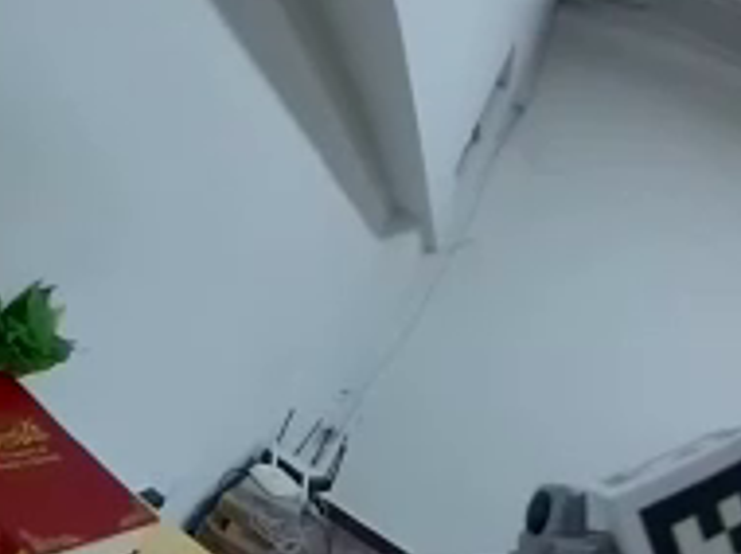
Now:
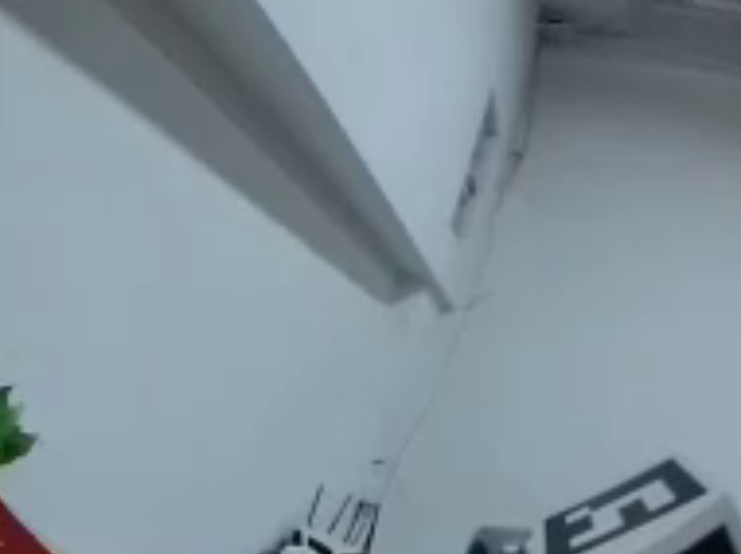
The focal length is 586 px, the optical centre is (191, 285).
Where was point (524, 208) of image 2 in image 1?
[518, 162]
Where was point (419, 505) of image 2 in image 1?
[384, 439]
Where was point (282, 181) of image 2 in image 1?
[323, 102]
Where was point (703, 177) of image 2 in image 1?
[696, 162]
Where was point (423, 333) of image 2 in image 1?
[406, 272]
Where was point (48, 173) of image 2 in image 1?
[125, 60]
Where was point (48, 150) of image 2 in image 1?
[129, 34]
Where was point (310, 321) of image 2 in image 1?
[316, 247]
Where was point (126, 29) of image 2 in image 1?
out of view
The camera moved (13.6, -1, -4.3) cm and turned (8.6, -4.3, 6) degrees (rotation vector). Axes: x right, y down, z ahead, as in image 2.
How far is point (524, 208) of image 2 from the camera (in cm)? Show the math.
Same point in image 1: (518, 162)
Lens distortion: too large to triangulate
Depth ≈ 276.0 cm
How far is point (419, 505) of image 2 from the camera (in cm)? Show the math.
Same point in image 1: (384, 439)
Lens distortion: too large to triangulate
Depth ≈ 259.1 cm
